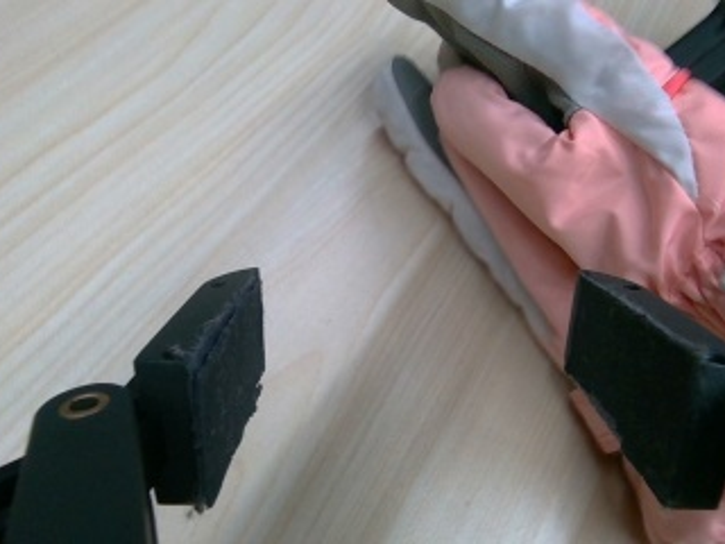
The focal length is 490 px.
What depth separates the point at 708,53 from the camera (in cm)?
15.7

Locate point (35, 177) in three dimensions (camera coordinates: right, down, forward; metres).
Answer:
(-0.123, -0.035, 0.185)

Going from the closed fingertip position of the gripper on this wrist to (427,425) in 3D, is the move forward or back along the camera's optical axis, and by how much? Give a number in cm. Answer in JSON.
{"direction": "forward", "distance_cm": 4.9}

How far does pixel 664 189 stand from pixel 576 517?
0.10 m

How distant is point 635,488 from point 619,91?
4.91 inches

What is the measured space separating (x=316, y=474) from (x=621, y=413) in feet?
0.32

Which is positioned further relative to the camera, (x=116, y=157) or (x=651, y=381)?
(x=116, y=157)

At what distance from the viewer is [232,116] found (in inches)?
8.15

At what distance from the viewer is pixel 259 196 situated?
192 millimetres

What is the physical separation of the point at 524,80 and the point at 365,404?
123 millimetres

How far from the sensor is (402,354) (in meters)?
0.17

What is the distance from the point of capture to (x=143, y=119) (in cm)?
20.2

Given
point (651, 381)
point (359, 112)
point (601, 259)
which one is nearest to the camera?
point (651, 381)

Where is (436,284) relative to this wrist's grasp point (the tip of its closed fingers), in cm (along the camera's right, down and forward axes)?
(1.5, -0.2, 7.1)

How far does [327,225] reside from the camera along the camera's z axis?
0.621ft

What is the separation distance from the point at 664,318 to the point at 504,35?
0.12 meters

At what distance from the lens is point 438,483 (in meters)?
0.15

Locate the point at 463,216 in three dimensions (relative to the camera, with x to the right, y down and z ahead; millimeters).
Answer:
(39, -22, 190)

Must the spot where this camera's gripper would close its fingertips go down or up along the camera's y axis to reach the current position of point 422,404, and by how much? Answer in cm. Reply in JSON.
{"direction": "down", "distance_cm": 3.8}

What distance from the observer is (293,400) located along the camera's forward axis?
0.526 feet

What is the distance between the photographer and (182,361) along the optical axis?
2.67 inches

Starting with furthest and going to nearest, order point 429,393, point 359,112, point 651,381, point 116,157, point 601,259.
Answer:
point 359,112 > point 116,157 > point 429,393 > point 601,259 > point 651,381

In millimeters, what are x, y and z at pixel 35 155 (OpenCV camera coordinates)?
(-126, -45, 189)

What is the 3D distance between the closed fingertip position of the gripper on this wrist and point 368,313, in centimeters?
6.5

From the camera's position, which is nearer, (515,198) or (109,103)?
(515,198)

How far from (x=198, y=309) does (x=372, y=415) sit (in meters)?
0.09
